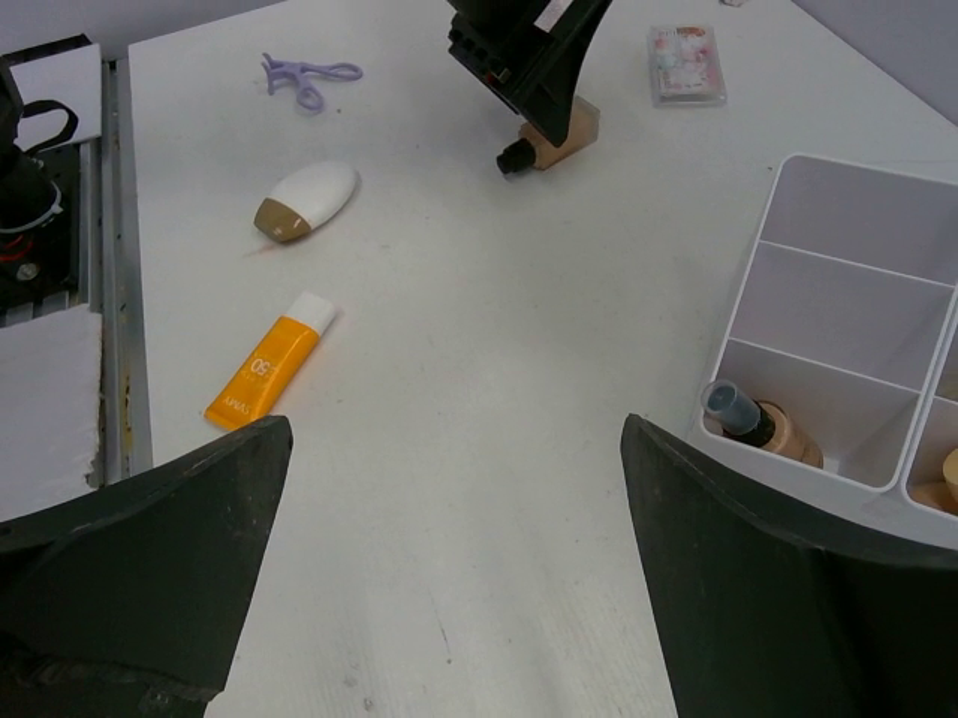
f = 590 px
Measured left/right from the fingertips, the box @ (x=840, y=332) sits 8.4 inches to the right.
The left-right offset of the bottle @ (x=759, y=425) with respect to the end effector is 5.9 inches to the right.
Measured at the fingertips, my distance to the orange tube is 11.7 inches.
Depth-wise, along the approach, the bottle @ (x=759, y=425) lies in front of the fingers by 3.4 inches.
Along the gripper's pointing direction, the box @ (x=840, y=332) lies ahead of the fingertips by 5.8 inches.
